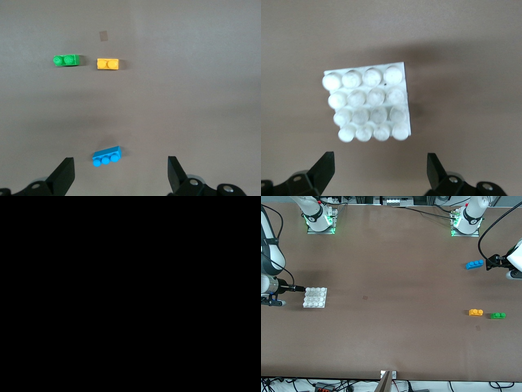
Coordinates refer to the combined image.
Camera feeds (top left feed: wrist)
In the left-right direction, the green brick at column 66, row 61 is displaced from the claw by 17.8 centimeters left.
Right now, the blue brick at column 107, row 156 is 41.3 centimeters from the gripper tips.
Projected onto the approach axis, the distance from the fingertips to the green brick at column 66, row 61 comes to 30.6 centimeters.
